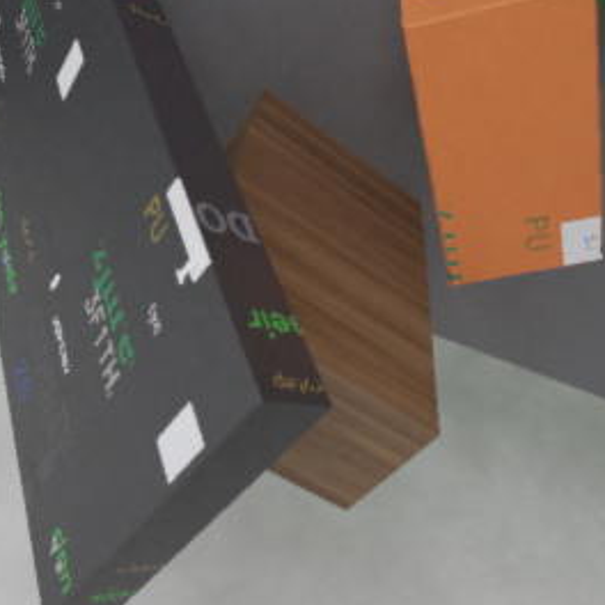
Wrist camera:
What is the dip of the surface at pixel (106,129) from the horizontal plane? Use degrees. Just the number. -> 60
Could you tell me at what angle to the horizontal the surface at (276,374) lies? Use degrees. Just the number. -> 90
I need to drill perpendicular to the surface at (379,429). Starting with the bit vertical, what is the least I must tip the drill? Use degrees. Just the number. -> 0
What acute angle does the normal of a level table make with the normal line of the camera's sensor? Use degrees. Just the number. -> 36
